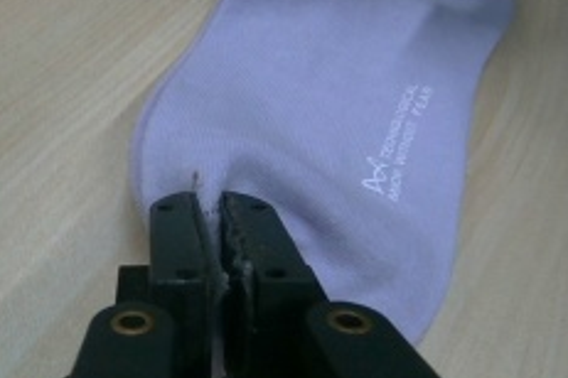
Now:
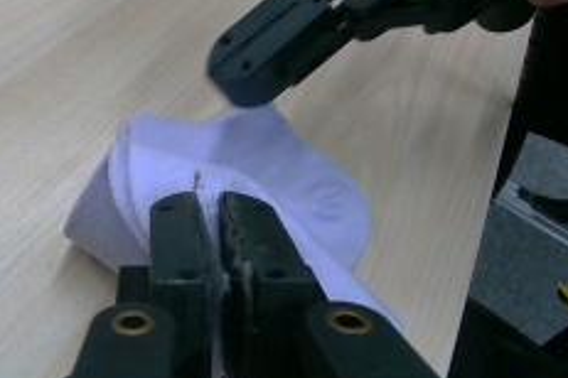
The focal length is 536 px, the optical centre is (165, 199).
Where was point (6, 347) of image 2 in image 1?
[84, 211]
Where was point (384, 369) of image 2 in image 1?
on the gripper
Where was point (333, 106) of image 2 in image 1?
out of view
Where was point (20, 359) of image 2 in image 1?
[100, 224]
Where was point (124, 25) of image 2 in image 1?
out of view
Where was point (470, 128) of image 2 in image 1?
out of view
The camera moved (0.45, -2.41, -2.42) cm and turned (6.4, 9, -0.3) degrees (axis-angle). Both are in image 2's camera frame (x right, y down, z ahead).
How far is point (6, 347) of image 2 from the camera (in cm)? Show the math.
In image 1: (84, 211)
Lens distortion: small
Corrected for the turn = (84, 211) rotated by (-6.4, -9, 0.3) degrees = (-6, 272)
Shift in y = 272 - 347 = -75 px
Pixels from centre = 272 - 199 = 73 px
Depth = (focal length · move down - pixels from centre · move ahead) / shift = (536 · (-2.41) - 73 · (-2.42)) / (-75) = (-1291.76 - (-176.66)) / (-75) = -1115.1 / (-75) = 14.9 cm
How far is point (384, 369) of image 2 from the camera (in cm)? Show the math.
In image 1: it moves with the camera, so can't triangulate
Estimated depth ≈ 5.9 cm
